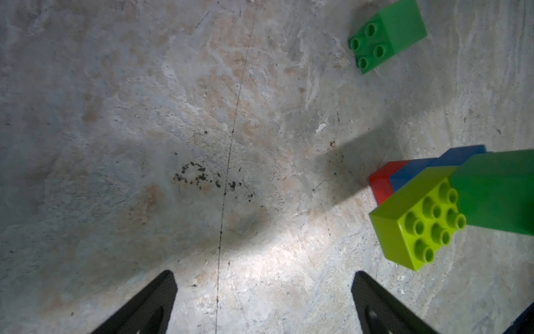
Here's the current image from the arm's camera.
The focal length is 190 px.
**Nudging the small red lego brick at pixel 379,179 sideways with fingers on its right side in the camera's view: away from the gripper or toward the gripper?**
toward the gripper

**Would the test x < width / 2 evaluate to true for the green brick at pixel 418,219?**
no

**If a radar at the camera scanned the scene, which of the small red lego brick at pixel 379,179 or the green brick at pixel 418,219 would give the longer echo delay?**
the small red lego brick

